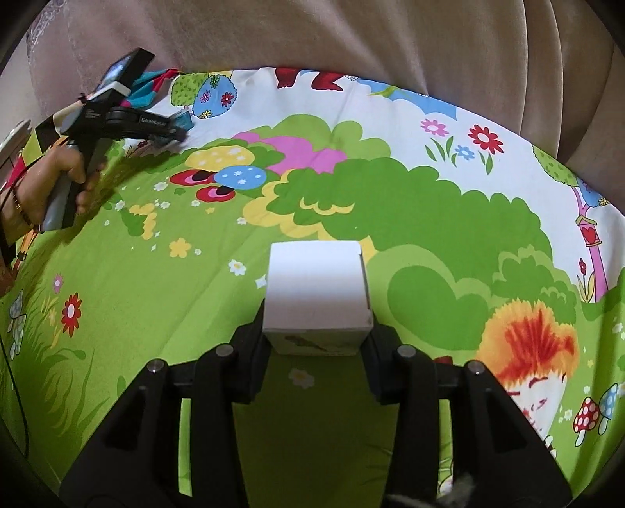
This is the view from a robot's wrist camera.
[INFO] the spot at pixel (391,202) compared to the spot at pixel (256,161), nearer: The spot at pixel (391,202).
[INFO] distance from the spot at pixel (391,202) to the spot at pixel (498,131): 0.176 m.
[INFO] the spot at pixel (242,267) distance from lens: 0.146 m.
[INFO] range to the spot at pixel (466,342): 0.110 m.
